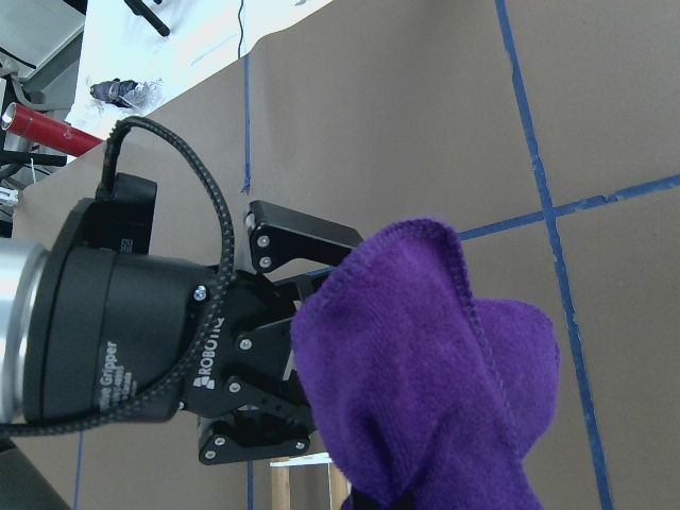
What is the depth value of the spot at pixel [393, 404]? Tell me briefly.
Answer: Looks like 133 mm.
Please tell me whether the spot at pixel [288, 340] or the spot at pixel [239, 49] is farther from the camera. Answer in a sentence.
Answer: The farther one is the spot at pixel [239, 49].
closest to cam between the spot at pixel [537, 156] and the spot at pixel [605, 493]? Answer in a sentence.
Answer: That's the spot at pixel [605, 493].
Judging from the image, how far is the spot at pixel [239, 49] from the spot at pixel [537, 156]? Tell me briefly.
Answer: Best guess: 716 mm.
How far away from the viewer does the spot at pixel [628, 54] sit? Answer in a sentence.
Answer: It's roughly 468 mm from the lens.
